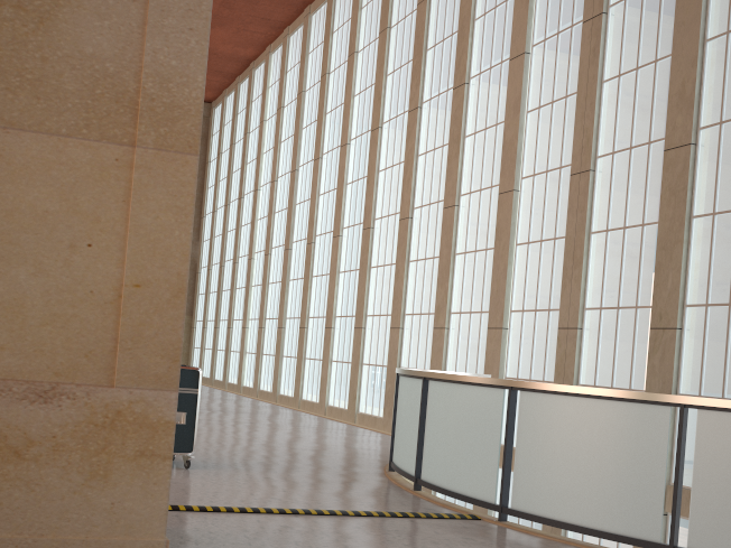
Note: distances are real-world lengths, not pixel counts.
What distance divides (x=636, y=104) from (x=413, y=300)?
11371 mm

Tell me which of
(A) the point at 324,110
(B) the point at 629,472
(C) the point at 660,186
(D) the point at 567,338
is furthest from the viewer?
(A) the point at 324,110

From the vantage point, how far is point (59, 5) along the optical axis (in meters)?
8.38

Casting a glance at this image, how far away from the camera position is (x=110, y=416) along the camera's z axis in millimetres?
8309

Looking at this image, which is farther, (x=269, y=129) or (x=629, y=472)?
(x=269, y=129)

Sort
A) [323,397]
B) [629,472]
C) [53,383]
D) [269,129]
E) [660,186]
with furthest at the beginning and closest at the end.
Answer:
[269,129]
[323,397]
[660,186]
[629,472]
[53,383]

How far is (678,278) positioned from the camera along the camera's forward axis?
18961 millimetres

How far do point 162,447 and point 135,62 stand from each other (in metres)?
3.32

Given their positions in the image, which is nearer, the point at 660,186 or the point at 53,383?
the point at 53,383

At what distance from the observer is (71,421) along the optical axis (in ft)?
26.9

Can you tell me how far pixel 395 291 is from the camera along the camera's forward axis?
3187cm

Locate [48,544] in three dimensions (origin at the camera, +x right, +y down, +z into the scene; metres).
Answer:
(-2.63, 2.24, 8.04)

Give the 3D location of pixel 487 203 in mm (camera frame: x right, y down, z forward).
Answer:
(3259, -1881, 26958)

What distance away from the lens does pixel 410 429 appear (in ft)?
49.2

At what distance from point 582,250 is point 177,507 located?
1349 centimetres

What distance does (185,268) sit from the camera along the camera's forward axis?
8608 mm

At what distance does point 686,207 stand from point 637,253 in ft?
5.82

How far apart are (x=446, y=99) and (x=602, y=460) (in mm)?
20473

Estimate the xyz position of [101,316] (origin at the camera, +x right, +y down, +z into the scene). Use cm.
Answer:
(-225, 36, 836)

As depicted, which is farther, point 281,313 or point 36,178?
point 281,313

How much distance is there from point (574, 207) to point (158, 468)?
15.9m

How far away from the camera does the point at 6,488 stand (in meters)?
7.98

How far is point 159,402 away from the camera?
333 inches
